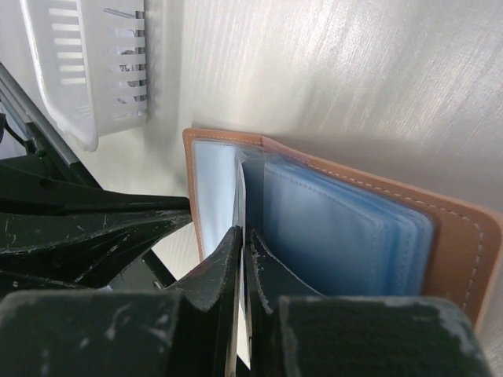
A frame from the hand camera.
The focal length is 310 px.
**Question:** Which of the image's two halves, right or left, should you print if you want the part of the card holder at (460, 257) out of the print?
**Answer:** Left.

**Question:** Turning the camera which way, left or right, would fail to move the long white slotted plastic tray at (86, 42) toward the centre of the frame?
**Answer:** Right.

